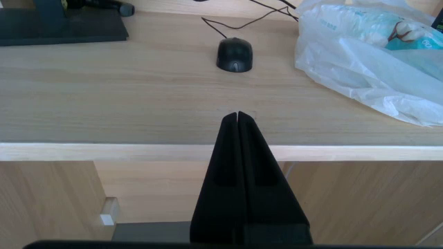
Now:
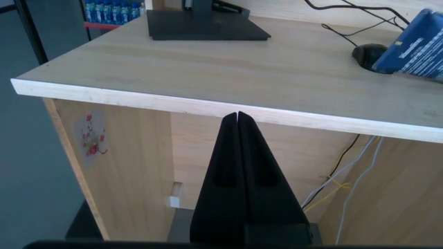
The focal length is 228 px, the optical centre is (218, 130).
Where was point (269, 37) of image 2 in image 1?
[127, 36]
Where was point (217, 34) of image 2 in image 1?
[58, 36]
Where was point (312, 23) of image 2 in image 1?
[204, 16]
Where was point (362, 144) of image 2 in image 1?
hidden
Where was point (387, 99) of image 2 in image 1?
[204, 99]
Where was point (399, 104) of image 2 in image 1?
[212, 104]
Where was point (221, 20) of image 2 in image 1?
[82, 19]
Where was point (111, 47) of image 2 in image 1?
out of view
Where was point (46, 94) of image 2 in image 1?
out of view
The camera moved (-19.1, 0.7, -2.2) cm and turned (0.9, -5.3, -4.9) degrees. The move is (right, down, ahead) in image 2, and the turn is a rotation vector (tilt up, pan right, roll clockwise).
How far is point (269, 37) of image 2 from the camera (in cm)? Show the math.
Same point in image 1: (127, 36)
Lens distortion: small
Without the rotation = (127, 36) rotated by (-0.9, 5.3, 4.9) degrees = (159, 37)
Disparity in x = 159 − 269 = -110 px
Pixels from centre = 159 − 218 = -59 px
Depth = (focal length × move right − pixels from centre × move ahead) / disparity = (228 × (-19.1) − (-59) × (-2.2)) / (-110) = (-4354.8 − 129.8) / (-110) = -4484.6 / (-110) = 40.8 cm
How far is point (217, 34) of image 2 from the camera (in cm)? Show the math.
Same point in image 1: (58, 36)
Lens distortion: small
Without the rotation = (58, 36) rotated by (-0.9, 5.3, 4.9) degrees = (96, 34)
Disparity in x = 96 − 217 = -121 px
Pixels from centre = 96 − 218 = -122 px
Depth = (focal length × move right − pixels from centre × move ahead) / disparity = (228 × (-19.1) − (-122) × (-2.2)) / (-121) = (-4354.8 − 268.4) / (-121) = -4623.2 / (-121) = 38.2 cm
